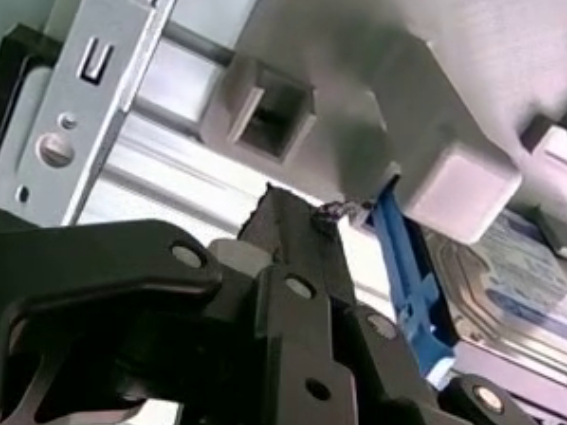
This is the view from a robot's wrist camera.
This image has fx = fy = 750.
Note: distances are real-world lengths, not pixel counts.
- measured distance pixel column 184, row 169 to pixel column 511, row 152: 162 millimetres
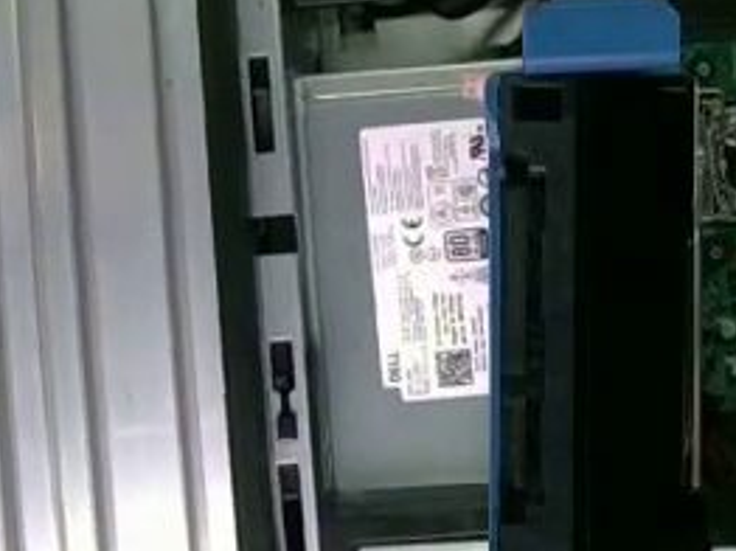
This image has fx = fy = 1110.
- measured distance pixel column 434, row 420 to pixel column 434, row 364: 16 millimetres
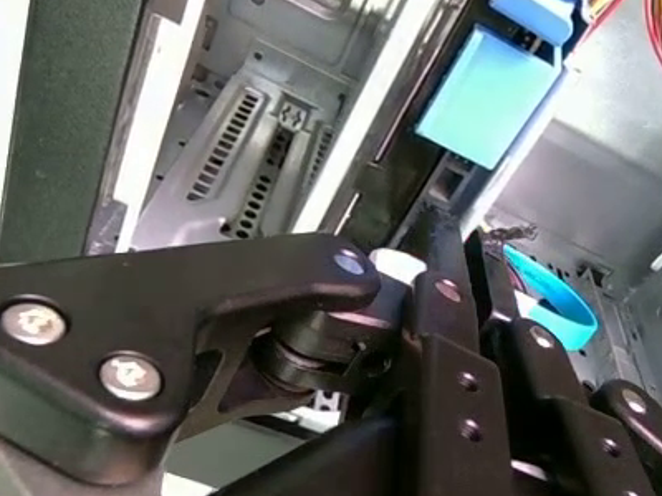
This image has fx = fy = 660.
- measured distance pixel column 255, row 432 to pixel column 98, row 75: 106 millimetres
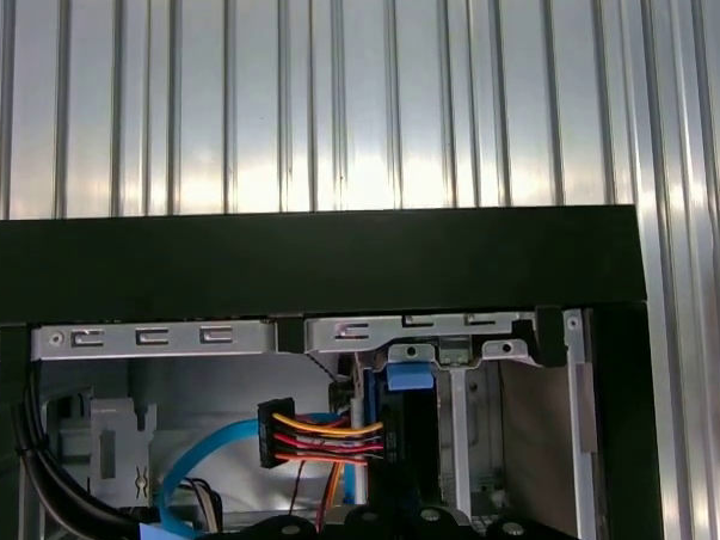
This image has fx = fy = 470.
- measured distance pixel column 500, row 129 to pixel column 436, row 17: 100 millimetres
